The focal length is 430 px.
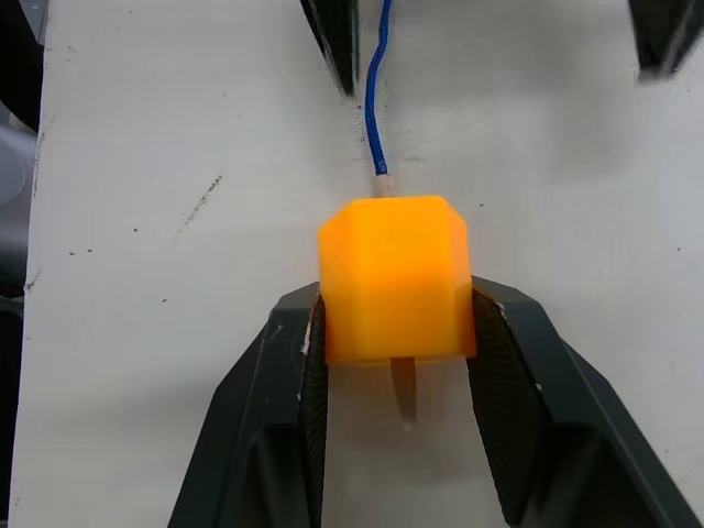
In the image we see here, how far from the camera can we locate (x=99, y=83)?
0.404 ft

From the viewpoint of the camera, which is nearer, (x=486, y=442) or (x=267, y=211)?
(x=486, y=442)

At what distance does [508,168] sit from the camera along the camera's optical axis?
4.46 inches

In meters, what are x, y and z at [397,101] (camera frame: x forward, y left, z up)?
(0.118, -0.012, 0.044)

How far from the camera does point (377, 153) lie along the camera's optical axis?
0.111 metres

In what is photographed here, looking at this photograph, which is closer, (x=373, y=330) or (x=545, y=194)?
(x=373, y=330)

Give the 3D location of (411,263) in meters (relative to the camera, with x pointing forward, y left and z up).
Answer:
(0.080, -0.011, -0.001)

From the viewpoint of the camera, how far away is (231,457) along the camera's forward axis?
0.057m

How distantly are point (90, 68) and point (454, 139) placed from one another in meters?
0.107

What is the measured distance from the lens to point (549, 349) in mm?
67

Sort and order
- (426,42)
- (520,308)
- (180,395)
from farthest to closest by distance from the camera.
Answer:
(426,42)
(180,395)
(520,308)

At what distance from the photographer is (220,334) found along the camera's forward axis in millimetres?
100

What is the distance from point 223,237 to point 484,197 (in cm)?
6.7

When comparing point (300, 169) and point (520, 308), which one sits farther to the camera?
point (300, 169)

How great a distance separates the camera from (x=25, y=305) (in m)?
0.102

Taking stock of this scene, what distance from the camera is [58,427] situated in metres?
0.093

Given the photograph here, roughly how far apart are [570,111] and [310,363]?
101mm

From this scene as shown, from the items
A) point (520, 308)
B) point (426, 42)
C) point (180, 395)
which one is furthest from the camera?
point (426, 42)

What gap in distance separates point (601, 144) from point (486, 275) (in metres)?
0.051

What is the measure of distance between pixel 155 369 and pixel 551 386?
0.082 m

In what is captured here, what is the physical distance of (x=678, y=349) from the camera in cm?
9.9

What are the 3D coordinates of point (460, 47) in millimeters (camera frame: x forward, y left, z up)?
(124, -31, 62)

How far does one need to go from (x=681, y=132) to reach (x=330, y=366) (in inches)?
4.47
